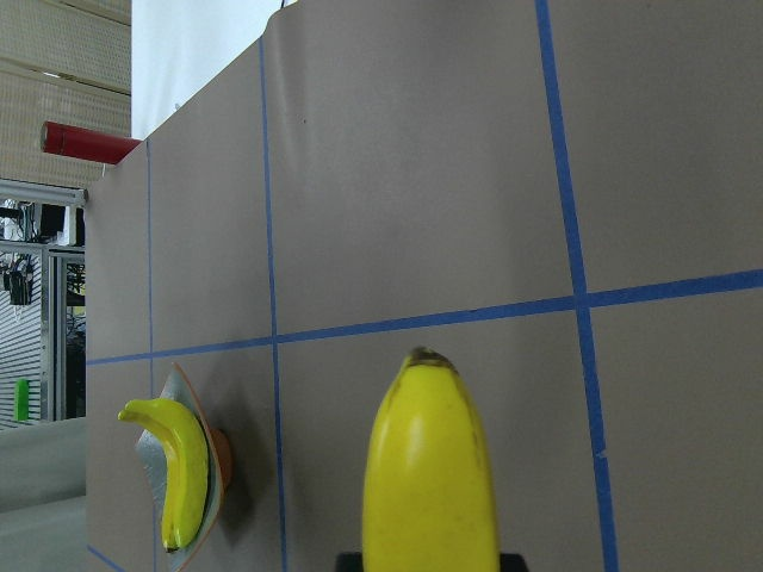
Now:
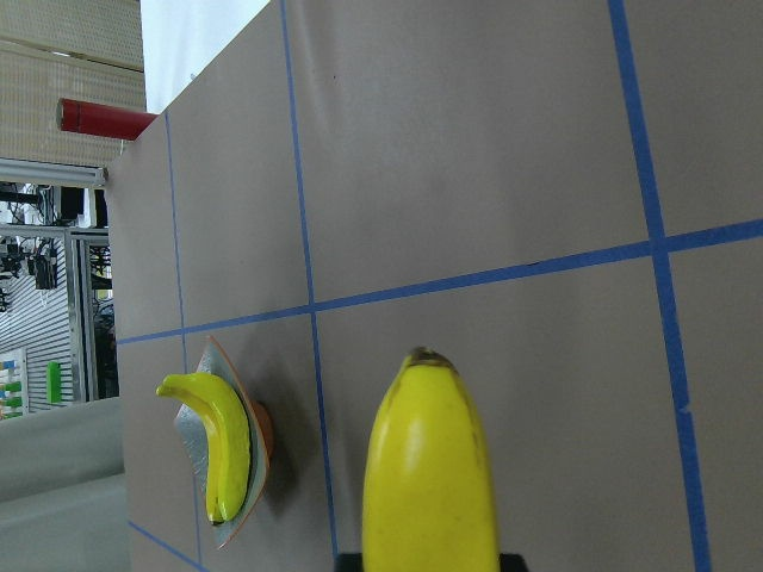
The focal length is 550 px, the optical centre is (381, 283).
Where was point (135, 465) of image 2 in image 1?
[96, 488]
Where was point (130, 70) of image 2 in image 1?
[119, 94]
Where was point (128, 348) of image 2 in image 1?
[97, 369]
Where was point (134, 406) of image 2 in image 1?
[97, 429]
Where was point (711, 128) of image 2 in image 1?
[627, 197]
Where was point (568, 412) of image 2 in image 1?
[500, 453]
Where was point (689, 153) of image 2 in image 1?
[609, 218]
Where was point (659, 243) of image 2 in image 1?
[582, 299]
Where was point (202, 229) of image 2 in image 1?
[175, 256]
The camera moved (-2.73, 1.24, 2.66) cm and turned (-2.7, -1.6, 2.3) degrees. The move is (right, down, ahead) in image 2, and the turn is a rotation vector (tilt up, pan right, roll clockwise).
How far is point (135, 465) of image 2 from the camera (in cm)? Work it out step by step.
In image 1: (96, 488)
Lens distortion: small
Corrected for the turn = (96, 488) rotated by (2.7, 1.6, -2.3) degrees = (127, 467)
Parallax in x = 127 − 135 = -8 px, too small to triangulate
Estimated depth ≈ 117.0 cm
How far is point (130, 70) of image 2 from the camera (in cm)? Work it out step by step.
In image 1: (119, 94)
Lens distortion: small
Corrected for the turn = (119, 94) rotated by (2.7, 1.6, -2.3) degrees = (125, 78)
Parallax in y = 78 − 70 = 8 px, too small to triangulate
Estimated depth ≈ 184.4 cm
